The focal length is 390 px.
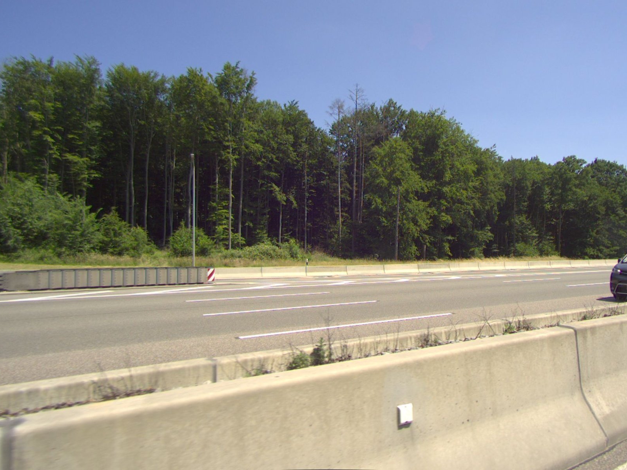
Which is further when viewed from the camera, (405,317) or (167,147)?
(167,147)

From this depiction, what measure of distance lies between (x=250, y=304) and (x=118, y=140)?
6608 cm

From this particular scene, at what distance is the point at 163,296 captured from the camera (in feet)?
48.7

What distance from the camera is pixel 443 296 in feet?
44.8

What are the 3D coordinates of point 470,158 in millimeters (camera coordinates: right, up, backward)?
(30786, 14564, -74464)

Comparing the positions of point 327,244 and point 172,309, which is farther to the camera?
point 327,244

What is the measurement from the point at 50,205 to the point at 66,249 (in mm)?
4686

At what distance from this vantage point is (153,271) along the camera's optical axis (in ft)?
66.9

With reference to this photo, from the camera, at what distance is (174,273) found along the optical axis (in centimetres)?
2088

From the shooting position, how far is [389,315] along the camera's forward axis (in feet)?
32.2

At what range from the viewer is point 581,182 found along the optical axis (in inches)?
2967

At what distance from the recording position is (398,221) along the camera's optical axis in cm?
5497

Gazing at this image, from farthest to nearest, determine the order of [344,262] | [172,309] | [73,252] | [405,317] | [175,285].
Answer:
[73,252] → [344,262] → [175,285] → [172,309] → [405,317]

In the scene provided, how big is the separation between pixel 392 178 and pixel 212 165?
124 feet

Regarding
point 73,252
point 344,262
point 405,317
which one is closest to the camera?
point 405,317

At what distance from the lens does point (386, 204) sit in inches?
2215

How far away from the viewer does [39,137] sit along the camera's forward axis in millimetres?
60662

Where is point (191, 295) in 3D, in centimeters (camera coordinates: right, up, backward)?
(-464, -222, -1505)

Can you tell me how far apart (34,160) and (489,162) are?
77577 mm

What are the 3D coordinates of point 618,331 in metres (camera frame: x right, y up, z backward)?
(2.72, -0.82, -3.30)

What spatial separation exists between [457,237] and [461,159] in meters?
16.8

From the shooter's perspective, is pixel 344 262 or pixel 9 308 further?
pixel 344 262

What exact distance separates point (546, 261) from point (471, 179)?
88.4 ft
